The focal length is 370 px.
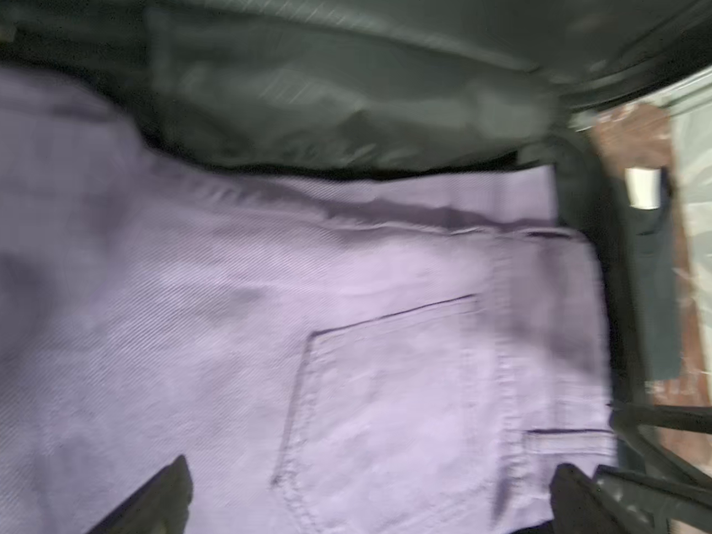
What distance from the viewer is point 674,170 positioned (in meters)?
0.528

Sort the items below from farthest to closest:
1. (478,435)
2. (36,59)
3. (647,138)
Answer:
(647,138) > (478,435) > (36,59)

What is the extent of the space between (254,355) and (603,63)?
0.268 meters

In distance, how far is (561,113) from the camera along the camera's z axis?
0.807 ft

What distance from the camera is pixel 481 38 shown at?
197mm

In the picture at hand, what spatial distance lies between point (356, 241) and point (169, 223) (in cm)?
9.0

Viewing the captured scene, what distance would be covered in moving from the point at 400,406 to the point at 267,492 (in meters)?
0.083

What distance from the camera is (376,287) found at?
0.213 metres

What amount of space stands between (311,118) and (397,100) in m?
0.046

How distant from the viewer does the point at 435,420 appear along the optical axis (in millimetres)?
229

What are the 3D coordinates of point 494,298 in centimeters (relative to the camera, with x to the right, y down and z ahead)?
(9.2, 2.0, 24.3)

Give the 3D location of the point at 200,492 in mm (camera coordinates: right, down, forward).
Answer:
(-69, 94, 167)

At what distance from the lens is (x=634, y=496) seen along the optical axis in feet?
0.485

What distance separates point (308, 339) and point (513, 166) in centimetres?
18.7

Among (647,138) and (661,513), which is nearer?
(661,513)

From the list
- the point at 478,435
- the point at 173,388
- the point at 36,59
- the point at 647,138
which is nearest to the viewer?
the point at 36,59

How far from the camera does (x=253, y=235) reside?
186 millimetres

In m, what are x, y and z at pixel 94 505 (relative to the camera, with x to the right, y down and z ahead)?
(-0.097, 0.083, 0.141)

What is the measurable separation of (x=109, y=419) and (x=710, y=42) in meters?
0.351

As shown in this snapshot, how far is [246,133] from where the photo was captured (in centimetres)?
18.1

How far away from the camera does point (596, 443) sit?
0.247m

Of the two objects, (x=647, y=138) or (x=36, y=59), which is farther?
(x=647, y=138)
